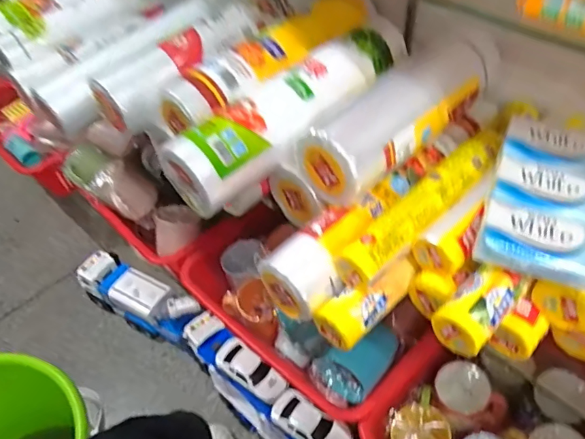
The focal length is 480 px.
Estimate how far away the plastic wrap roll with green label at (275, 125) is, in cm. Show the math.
Edges: (174, 188), (404, 44)
Physical size ≈ 29.4 cm
Size in the image = sqrt((404 - 174)^2 + (188 - 44)^2) = 271 px
Distance from the camera = focal length * physical size / size in the image = 480 * 29.4 / 271 = 52.1 cm
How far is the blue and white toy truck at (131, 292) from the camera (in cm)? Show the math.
Edges: (79, 265), (186, 325)
Physical size ≈ 27.0 cm
Size in the image = sqrt((186 - 79)^2 + (325 - 265)^2) = 123 px
Distance from the camera = focal length * physical size / size in the image = 480 * 27.0 / 123 = 105.4 cm
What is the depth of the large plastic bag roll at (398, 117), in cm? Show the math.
Edges: (309, 184), (489, 36)
Physical size ≈ 25.2 cm
Size in the image = sqrt((489 - 309)^2 + (184 - 36)^2) = 233 px
Distance from the camera = focal length * physical size / size in the image = 480 * 25.2 / 233 = 51.9 cm
